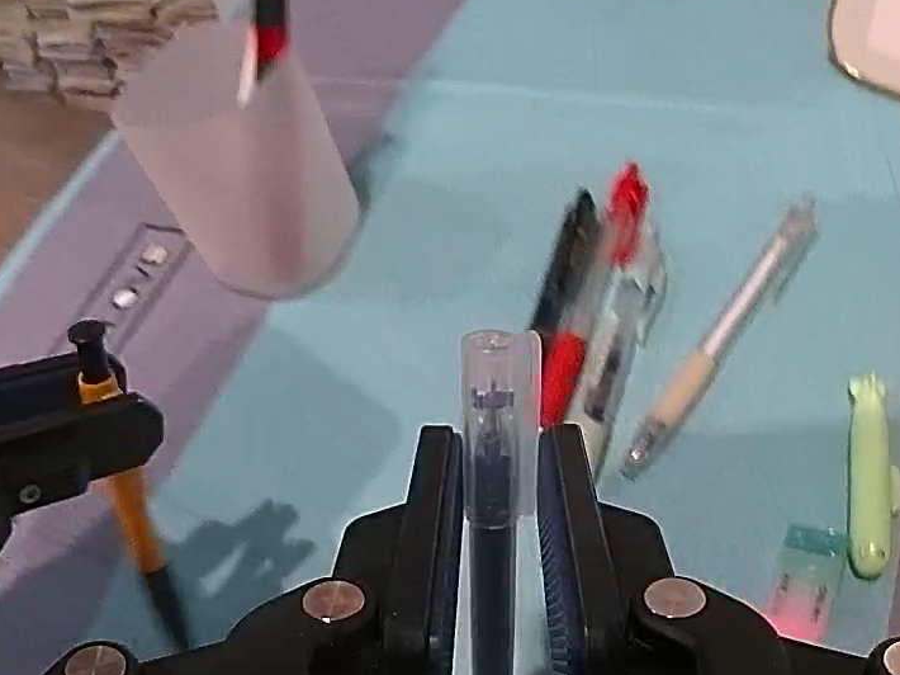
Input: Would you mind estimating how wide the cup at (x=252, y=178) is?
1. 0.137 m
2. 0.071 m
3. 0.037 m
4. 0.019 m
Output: 2
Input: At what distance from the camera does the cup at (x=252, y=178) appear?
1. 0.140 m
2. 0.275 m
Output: 2
